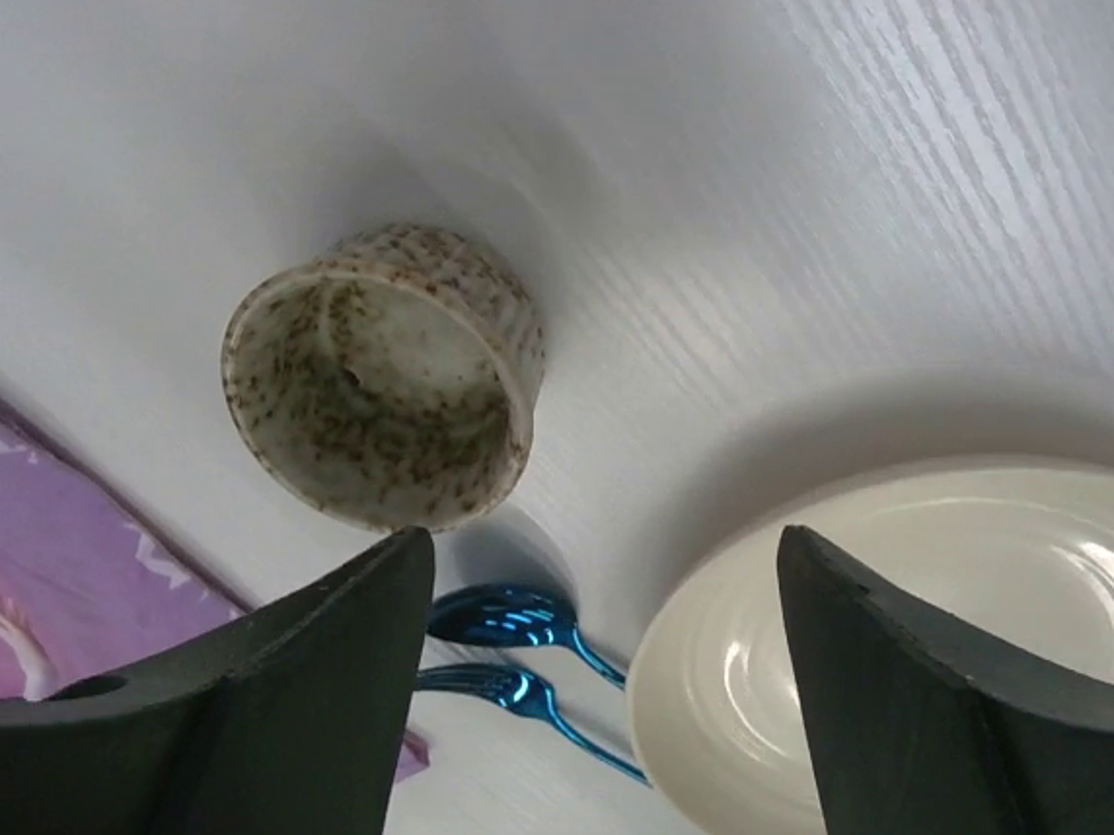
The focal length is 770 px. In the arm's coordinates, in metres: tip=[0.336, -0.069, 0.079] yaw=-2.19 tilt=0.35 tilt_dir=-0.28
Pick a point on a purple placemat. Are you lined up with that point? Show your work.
Purple placemat: at (98, 596)
Going straight down, the gripper lands at: (637, 382)
Gap right in the image ≈ -0.194 m
Gap up in the image ≈ -0.100 m
Image right, in the arm's axes = (cos(yaw), sin(yaw)) = (cos(-2.19), sin(-2.19)) = (-0.580, -0.814)
Image up, in the arm's axes = (-sin(yaw), cos(yaw)) = (0.814, -0.580)
Move = gap right · image right + gap up · image up = -0.194 · (-0.580, -0.814) + (-0.100) · (0.814, -0.580) = (0.031, 0.216) m
New position = tip + move = (0.336, -0.069) + (0.031, 0.216) = (0.367, 0.147) m
Length of the move = √(0.031² + 0.216²) = 0.218 m
Lined up (within 0.02 m)? 0.218 ≥ 0.02, so no
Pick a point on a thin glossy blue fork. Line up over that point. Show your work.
Thin glossy blue fork: at (517, 689)
Going straight down, the gripper lands at: (637, 382)
Gap right in the image ≈ -0.041 m
Gap up in the image ≈ -0.129 m
Image right, in the arm's axes = (cos(yaw), sin(yaw)) = (cos(-2.19), sin(-2.19)) = (-0.580, -0.814)
Image up, in the arm's axes = (-sin(yaw), cos(yaw)) = (0.814, -0.580)
Move = gap right · image right + gap up · image up = -0.041 · (-0.580, -0.814) + (-0.129) · (0.814, -0.580) = (-0.081, 0.108) m
New position = tip + move = (0.336, -0.069) + (-0.081, 0.108) = (0.255, 0.039) m
Length of the move = √((-0.081)² + 0.108²) = 0.135 m
Already lined up (within 0.02 m)? 0.135 ≥ 0.02, so no
